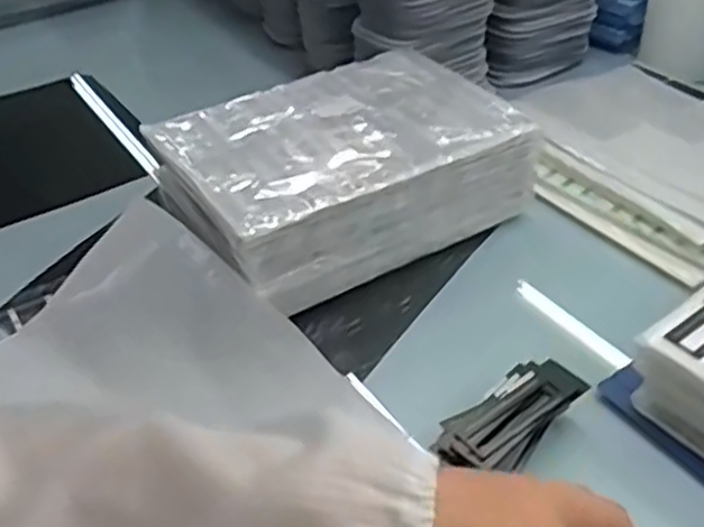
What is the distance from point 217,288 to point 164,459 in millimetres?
230

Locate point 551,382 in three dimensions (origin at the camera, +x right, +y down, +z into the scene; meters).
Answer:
(0.126, 0.075, 0.472)

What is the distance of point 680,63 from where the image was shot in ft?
2.674

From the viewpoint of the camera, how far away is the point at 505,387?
0.475 metres

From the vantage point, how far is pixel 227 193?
1.685 feet

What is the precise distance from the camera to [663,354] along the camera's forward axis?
45.3 cm

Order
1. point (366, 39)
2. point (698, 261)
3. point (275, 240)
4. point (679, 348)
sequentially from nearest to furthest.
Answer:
point (679, 348), point (275, 240), point (698, 261), point (366, 39)

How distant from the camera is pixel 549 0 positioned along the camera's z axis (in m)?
0.804

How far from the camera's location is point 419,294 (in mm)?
617

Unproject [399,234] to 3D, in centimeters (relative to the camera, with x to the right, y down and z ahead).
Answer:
(3.6, -2.2, 58.0)

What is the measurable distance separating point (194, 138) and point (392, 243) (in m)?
0.178

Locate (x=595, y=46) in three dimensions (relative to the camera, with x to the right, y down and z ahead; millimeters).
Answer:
(285, -254, 873)

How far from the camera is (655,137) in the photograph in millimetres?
679

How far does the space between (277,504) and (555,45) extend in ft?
2.305

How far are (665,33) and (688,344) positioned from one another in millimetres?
484

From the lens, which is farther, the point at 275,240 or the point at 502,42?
the point at 502,42

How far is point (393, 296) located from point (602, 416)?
0.184 m

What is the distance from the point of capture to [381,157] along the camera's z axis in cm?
57.7

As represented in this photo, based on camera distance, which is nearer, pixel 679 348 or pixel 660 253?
pixel 679 348

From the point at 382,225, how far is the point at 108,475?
31.1 centimetres

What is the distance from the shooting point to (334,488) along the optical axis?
0.282 metres

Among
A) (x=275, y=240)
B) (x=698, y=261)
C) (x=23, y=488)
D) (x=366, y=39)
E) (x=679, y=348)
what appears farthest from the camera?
(x=366, y=39)

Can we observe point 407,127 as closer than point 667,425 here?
No
